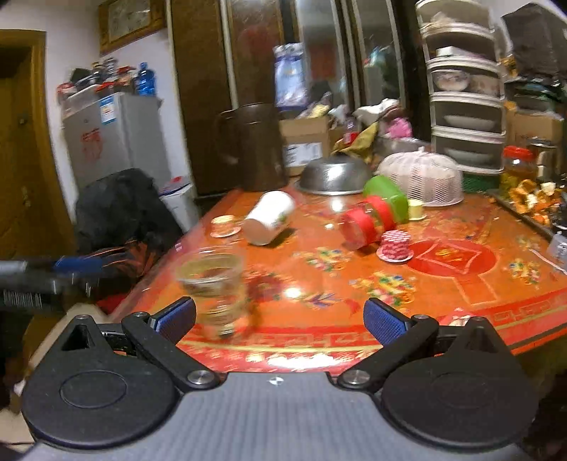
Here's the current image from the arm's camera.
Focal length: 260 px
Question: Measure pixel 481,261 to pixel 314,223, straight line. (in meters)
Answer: 0.304 m or so.

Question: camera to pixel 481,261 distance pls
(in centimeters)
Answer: The camera is 30.2 cm from pixel 481,261.

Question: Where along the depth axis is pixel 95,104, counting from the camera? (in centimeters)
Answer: Approximately 111.4 cm.

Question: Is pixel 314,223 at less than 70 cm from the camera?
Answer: Yes

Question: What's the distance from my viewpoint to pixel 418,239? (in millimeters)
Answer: Its depth is about 389 mm.

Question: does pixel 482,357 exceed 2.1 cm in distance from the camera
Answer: Yes

